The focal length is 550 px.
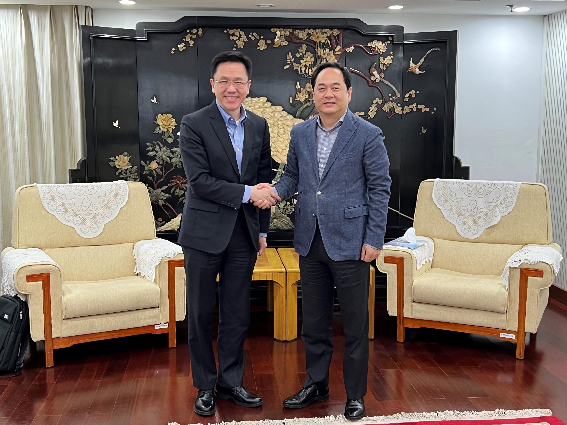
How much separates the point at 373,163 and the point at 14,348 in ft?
7.17

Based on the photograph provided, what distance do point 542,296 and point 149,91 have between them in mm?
3113

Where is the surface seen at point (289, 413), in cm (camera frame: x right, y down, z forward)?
(3, 94, 256)

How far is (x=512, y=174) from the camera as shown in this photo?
480cm

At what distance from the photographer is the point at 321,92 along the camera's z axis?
236cm

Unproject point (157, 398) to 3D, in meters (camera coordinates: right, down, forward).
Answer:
(-0.63, 0.93, 2.75)

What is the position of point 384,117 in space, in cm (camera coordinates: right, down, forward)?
(82, -77, 444)

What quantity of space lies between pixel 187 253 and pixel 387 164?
0.99 metres

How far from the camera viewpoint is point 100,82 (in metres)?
4.14

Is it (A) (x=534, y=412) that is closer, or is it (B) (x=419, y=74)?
(A) (x=534, y=412)

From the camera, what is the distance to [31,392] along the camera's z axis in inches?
111

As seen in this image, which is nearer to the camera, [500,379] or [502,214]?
[500,379]

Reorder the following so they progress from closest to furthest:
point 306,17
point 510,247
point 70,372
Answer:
1. point 70,372
2. point 510,247
3. point 306,17

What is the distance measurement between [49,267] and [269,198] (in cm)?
144

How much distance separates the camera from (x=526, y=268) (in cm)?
321

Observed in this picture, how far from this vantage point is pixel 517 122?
475 centimetres

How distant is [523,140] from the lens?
188 inches

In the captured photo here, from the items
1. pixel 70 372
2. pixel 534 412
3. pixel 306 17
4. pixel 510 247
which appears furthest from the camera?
pixel 306 17

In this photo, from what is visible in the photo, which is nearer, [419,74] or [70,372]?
[70,372]

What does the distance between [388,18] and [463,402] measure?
3170 mm

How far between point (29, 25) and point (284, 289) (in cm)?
284

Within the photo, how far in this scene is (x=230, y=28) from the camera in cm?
421

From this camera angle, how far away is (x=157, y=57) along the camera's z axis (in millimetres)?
4195
